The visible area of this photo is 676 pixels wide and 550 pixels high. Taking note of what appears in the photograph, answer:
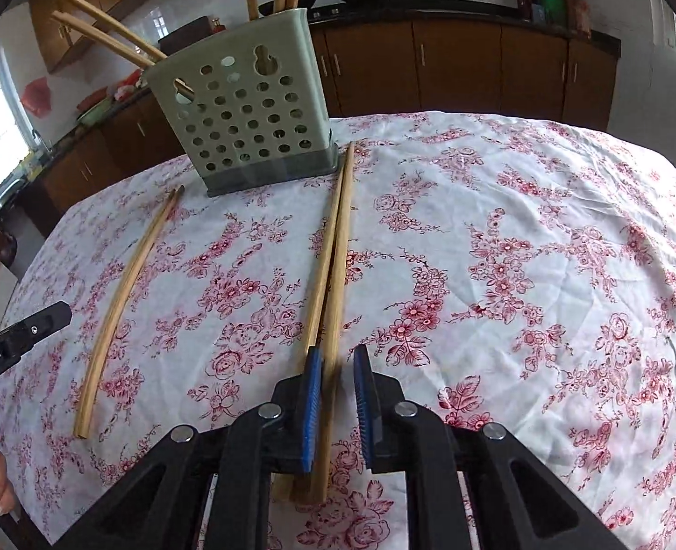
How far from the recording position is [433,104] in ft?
3.73

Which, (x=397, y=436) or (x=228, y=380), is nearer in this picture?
(x=397, y=436)

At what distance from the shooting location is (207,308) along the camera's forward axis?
16.6cm

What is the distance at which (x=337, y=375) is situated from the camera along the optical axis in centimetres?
12.7

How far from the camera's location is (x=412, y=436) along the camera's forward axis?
0.216 feet

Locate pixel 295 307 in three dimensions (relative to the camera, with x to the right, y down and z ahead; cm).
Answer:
(-2.3, 1.7, 15.5)

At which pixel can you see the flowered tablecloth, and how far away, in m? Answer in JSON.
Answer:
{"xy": [525, 259], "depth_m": 0.145}

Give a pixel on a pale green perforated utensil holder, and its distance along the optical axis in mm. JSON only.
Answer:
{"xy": [253, 114], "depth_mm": 192}

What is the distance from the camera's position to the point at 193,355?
14.6cm

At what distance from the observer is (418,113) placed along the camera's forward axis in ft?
0.97

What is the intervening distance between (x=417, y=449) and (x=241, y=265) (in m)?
0.16

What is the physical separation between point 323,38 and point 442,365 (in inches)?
52.89

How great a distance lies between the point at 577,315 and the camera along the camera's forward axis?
115 millimetres

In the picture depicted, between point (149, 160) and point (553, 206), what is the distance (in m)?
1.99

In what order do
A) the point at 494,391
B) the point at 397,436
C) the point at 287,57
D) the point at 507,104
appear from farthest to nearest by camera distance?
the point at 507,104 → the point at 287,57 → the point at 494,391 → the point at 397,436

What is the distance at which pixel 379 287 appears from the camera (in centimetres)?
15.3

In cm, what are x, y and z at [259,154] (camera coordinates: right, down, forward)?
(-6.6, -10.2, 22.3)

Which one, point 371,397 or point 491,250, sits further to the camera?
point 491,250

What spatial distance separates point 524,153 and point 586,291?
168 millimetres
